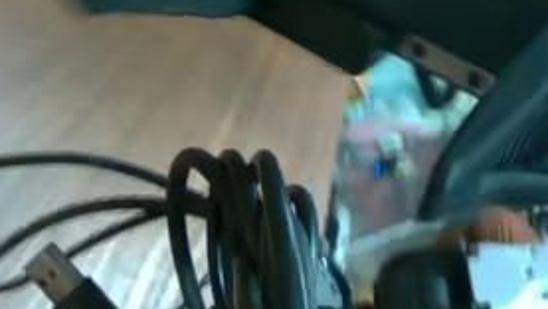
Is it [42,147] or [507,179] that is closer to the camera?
[507,179]

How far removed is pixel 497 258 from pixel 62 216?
10.71 inches

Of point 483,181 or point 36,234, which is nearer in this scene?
point 483,181

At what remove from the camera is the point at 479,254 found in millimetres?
429

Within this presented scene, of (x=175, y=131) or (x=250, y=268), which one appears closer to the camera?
(x=250, y=268)

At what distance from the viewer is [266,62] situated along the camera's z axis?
2.279ft

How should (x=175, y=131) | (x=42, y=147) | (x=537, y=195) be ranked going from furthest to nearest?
1. (x=175, y=131)
2. (x=42, y=147)
3. (x=537, y=195)

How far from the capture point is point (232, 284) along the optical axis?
91 millimetres

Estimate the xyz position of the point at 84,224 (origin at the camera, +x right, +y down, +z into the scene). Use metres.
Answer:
(-0.112, 0.041, 0.383)

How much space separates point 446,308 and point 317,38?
0.270 meters

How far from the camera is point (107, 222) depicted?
15.73 inches

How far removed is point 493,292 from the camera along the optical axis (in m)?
0.409

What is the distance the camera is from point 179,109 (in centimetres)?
51.3

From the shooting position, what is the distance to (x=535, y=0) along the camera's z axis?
0.525ft

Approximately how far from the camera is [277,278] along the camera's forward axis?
0.289 ft

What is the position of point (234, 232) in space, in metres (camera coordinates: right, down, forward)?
(-0.006, 0.012, 0.099)

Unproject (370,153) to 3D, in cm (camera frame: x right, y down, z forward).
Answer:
(41.2, -0.8, 274.0)

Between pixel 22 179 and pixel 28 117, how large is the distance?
0.129 feet

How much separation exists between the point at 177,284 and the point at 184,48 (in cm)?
21.6

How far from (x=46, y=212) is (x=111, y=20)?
0.177 m

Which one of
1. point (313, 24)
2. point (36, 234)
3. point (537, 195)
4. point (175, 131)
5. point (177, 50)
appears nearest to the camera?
point (537, 195)

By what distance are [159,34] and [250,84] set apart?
135 mm

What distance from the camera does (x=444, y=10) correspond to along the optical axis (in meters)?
0.177
